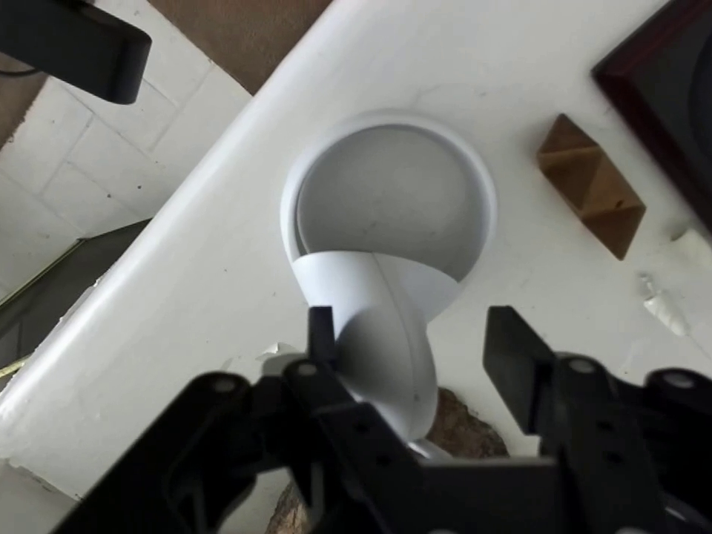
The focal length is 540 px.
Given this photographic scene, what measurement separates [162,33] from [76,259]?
65.7 centimetres

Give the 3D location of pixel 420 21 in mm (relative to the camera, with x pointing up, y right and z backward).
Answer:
(97, 25, -219)

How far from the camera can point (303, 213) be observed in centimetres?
24.9

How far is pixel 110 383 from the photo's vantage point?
28.9cm

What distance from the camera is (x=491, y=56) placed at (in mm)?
225

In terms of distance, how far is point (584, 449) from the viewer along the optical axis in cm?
9.4

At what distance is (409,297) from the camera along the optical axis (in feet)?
0.64

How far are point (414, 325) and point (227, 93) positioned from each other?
4.586 ft

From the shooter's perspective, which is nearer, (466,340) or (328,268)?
(328,268)

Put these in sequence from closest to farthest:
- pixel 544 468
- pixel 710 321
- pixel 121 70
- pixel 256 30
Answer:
pixel 544 468 < pixel 121 70 < pixel 710 321 < pixel 256 30

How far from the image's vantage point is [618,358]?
0.29 metres

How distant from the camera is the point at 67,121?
143.4 centimetres

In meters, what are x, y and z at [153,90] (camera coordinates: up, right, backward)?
(0.470, -0.539, -1.418)

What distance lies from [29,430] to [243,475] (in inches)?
9.96

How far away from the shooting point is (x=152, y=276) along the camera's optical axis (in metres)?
0.26

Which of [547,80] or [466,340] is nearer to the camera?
[547,80]

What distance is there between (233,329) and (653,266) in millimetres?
206
